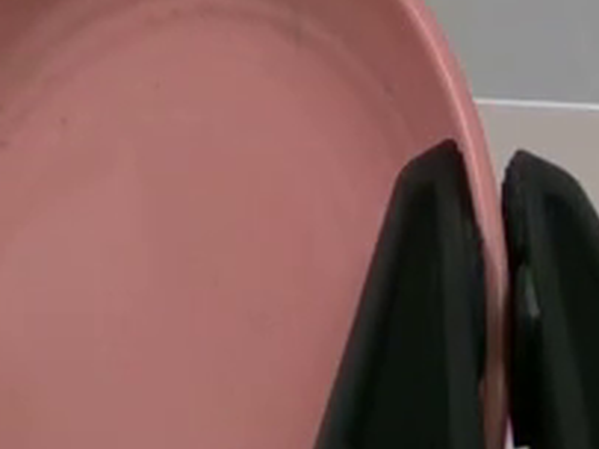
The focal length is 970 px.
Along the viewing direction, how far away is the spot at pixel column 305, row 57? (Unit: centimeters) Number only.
15.2
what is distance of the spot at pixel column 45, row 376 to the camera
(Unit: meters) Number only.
0.180
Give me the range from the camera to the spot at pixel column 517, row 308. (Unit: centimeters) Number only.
9.9
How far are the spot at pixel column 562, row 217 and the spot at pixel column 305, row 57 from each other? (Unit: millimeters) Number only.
63
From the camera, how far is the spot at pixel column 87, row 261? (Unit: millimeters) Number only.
179
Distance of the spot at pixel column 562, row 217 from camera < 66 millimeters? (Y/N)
N
